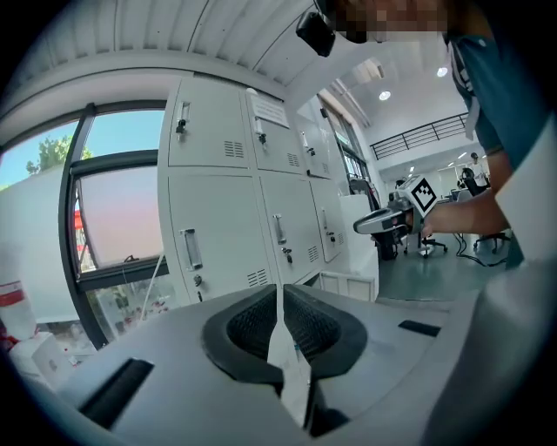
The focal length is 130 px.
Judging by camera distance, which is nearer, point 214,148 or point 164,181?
point 164,181

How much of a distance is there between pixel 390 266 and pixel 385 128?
7.029m

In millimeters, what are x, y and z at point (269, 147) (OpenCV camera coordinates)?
(-40, -312, 521)

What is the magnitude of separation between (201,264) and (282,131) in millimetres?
675

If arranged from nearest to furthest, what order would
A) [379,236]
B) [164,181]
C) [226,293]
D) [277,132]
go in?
1. [379,236]
2. [164,181]
3. [226,293]
4. [277,132]

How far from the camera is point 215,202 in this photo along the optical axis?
362mm

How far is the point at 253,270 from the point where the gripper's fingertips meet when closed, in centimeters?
32.9

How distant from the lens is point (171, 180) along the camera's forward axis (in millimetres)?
290

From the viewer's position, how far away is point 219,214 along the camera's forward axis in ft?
1.198

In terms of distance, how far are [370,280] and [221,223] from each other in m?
0.618

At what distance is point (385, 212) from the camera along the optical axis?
23.8 cm

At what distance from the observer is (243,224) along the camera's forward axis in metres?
0.408

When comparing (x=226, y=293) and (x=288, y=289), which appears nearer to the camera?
(x=288, y=289)

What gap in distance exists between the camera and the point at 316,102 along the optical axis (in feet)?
7.263

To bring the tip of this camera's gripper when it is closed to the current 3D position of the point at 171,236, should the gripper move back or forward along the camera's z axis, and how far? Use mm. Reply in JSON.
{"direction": "forward", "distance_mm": 167}

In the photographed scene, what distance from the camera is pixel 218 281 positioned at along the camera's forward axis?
1.097ft

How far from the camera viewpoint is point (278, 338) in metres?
0.412

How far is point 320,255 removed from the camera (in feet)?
2.091

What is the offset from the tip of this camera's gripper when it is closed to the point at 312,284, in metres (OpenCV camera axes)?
(0.187, 0.314, 0.584)

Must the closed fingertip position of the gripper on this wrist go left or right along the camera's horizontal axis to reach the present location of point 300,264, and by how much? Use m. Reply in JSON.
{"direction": "right", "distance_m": 0.085}

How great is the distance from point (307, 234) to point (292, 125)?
24.09 inches

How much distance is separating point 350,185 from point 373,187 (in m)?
0.695

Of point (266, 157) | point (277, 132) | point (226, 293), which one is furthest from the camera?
point (277, 132)

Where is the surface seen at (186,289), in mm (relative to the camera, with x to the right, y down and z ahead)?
(-240, 181, 278)

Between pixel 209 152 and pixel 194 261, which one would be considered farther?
pixel 209 152

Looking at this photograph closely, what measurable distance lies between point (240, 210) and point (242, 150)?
8.96 inches

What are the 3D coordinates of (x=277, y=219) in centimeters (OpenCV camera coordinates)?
(-0.6, -0.1, 49.3)
